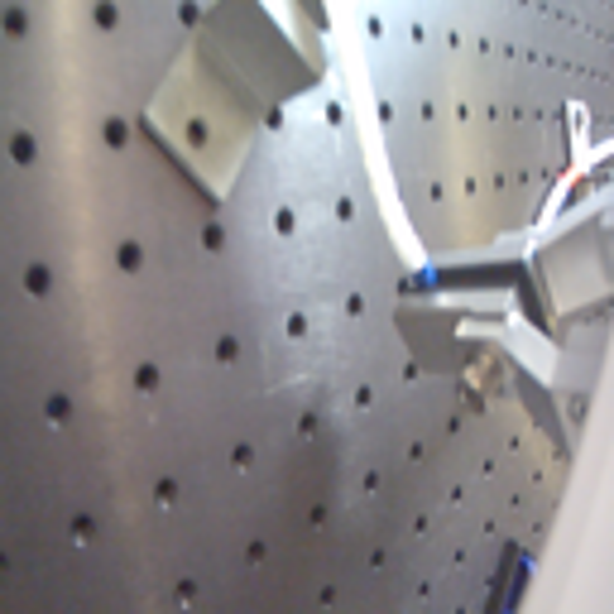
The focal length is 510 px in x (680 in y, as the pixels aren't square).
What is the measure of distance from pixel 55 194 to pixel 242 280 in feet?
0.183

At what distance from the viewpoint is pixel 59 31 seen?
109mm

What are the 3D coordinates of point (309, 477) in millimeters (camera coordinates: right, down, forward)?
(-1, 41, 161)

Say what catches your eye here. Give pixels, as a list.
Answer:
- cable [376,170]

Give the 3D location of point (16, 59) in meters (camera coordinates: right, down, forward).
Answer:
(-0.072, -0.046, 0.103)

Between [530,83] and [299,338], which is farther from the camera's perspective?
[530,83]

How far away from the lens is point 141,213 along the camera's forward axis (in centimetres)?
12.5

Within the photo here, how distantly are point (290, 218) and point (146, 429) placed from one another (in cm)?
6.5

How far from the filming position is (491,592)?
0.772 feet

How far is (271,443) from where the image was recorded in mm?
151

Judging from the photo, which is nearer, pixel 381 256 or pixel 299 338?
pixel 299 338

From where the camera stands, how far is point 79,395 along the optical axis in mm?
116

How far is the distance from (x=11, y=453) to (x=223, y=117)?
8.7 centimetres

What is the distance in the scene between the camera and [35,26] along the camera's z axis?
0.105 m

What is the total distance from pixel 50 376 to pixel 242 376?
5.5 centimetres

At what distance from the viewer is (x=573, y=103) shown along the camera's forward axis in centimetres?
26.9

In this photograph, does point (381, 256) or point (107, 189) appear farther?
point (381, 256)

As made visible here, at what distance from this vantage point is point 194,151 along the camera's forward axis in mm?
130
